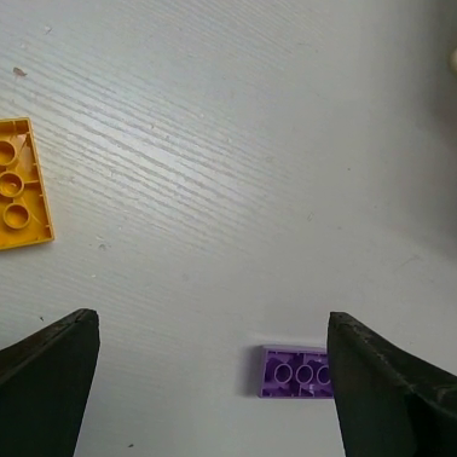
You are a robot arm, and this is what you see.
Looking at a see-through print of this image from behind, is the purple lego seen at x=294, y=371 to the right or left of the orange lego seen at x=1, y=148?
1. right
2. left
2
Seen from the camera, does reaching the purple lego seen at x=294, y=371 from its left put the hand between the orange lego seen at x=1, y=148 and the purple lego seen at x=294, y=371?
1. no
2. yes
2
